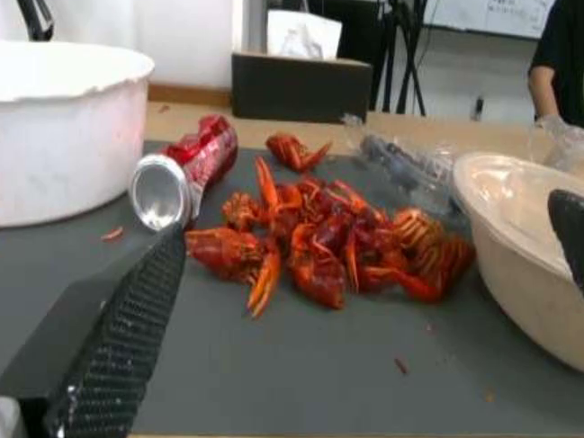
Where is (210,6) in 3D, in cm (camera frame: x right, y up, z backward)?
(-13.6, 26.8, -73.3)

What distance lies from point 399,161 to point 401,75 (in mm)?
2268

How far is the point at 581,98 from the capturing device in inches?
64.18

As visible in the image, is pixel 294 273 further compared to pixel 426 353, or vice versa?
pixel 294 273

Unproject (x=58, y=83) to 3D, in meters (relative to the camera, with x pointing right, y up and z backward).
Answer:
(-0.272, 0.120, -0.529)

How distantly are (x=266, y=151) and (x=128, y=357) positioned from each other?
0.51 metres

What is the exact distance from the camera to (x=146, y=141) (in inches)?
23.40

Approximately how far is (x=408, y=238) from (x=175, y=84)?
0.53m

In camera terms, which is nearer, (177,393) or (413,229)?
(177,393)

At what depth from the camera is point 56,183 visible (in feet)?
1.27

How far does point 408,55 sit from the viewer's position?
200.8cm

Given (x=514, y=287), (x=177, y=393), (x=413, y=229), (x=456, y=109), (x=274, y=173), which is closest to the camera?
(x=177, y=393)

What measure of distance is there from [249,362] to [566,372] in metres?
0.21

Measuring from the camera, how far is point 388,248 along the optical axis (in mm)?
352

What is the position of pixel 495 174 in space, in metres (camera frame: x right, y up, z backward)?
(0.187, 0.030, -0.388)

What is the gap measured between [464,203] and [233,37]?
554mm

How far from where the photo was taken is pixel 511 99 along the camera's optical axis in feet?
9.08

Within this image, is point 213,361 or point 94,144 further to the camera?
point 94,144

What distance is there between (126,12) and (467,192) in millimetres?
667

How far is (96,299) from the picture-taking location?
9.1 centimetres

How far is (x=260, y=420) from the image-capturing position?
0.24 m

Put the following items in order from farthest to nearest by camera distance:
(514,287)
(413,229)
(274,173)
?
1. (274,173)
2. (413,229)
3. (514,287)

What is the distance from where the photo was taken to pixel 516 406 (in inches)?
10.12
